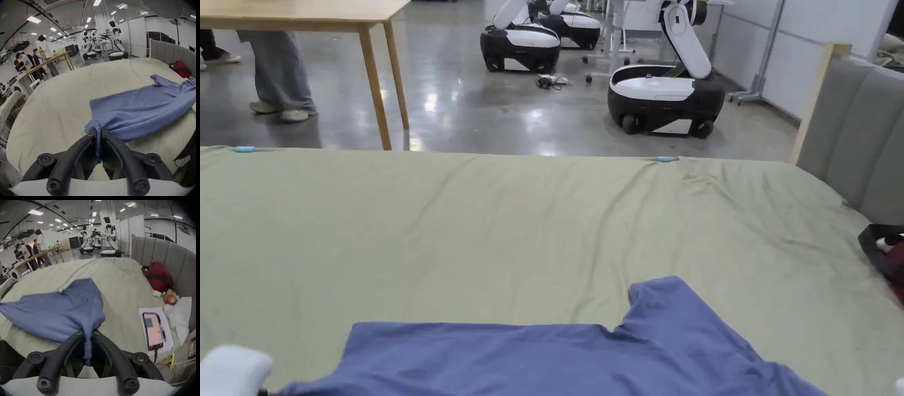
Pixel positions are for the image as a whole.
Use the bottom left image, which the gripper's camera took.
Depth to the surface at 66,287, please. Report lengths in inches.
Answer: ~17.5 in
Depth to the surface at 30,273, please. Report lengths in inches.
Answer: ~34.4 in
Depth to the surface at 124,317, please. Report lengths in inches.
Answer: ~11.0 in
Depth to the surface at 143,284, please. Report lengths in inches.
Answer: ~17.2 in
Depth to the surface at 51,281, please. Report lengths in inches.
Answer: ~21.1 in
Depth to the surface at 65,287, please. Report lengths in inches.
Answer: ~17.3 in
